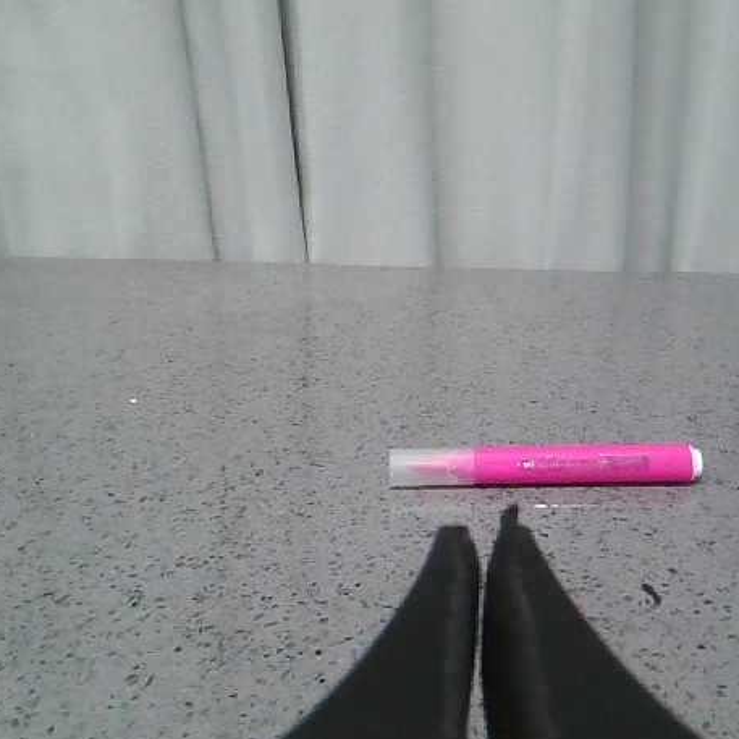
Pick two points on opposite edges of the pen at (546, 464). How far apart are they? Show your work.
Actual size ≈ 13.0 cm
Endpoints: (390, 467), (702, 462)
Size in pixels = √((702 - 390)² + (467 - 462)²) = 312 px
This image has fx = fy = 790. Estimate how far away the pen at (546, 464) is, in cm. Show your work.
Distance from the camera = focal length × actual size / size in pixels = 790 × 13.0 / 312 = 32.9 cm
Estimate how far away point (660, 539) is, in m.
0.299
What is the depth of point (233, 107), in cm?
60.5
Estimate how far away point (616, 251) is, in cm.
67.1
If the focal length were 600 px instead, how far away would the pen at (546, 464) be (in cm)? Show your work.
Distance from the camera = focal length × actual size / size in pixels = 600 × 13.0 / 312 = 25.0 cm
